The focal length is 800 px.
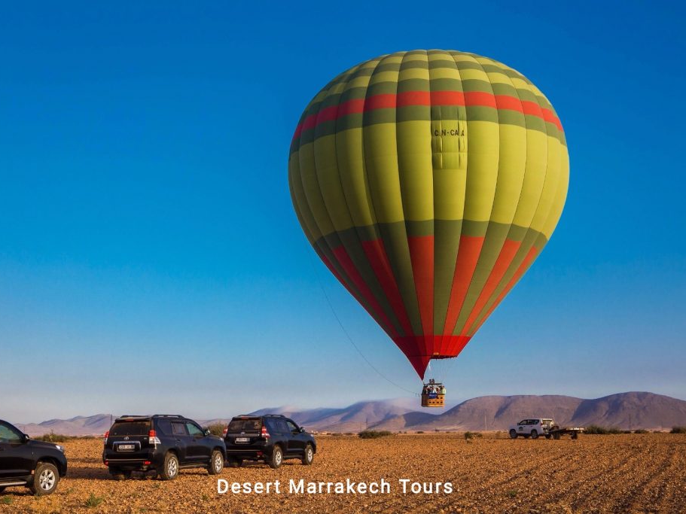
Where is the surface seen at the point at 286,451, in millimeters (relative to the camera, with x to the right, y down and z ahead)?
(-2017, 6943, 28457)

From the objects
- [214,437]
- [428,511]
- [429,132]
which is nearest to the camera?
[428,511]

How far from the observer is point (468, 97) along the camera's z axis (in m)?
35.5

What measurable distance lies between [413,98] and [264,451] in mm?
16950

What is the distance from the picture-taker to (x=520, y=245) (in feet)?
119

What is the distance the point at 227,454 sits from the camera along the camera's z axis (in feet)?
88.8

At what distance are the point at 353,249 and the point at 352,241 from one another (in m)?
0.35

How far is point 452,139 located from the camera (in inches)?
1354

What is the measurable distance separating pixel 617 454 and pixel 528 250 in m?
10.1

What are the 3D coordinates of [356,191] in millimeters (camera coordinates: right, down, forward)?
(603, -2908, 35277)

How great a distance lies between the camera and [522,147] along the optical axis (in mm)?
35335

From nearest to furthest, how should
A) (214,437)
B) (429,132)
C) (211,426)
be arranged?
(214,437) → (429,132) → (211,426)

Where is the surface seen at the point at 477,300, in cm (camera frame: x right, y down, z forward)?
(608, 198, 3601)

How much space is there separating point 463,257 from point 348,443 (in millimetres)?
19603

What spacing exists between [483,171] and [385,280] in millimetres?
6468

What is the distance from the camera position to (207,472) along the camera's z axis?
26167 mm

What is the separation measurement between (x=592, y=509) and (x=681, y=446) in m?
30.8

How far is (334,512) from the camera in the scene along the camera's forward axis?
54.4 ft

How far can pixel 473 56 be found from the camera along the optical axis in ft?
128

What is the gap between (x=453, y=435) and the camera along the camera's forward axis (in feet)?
256

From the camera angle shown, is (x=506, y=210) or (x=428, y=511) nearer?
(x=428, y=511)

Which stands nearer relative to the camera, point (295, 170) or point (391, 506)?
point (391, 506)
